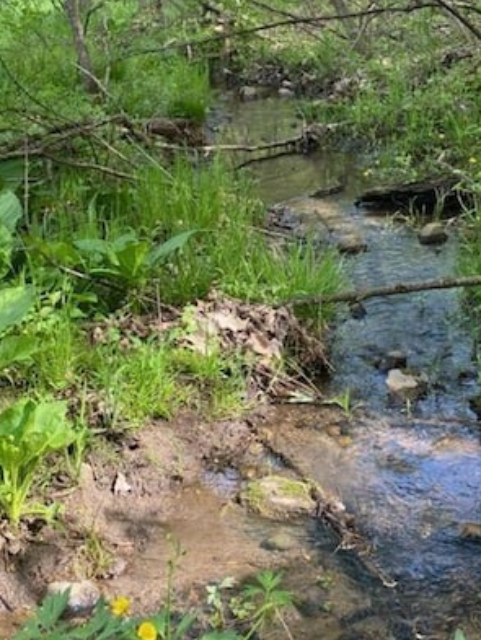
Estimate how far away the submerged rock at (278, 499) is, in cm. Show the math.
Edge pixels: (239, 500), (313, 493)
True span ~ 25.7 cm
Span in pixels = sqrt((313 - 239)**2 + (500 - 493)**2) = 74 px
Focal length ~ 810 px
Depth = focal length * true span / span in pixels = 810 * 25.7 / 74 = 281.3 cm
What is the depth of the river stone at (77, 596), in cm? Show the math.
Edge pixels: (49, 596), (102, 594)
True span ~ 15.6 cm
Span in pixels = sqrt((102 - 49)**2 + (596 - 594)**2) = 53 px
Depth = focal length * true span / span in pixels = 810 * 15.6 / 53 = 238.4 cm
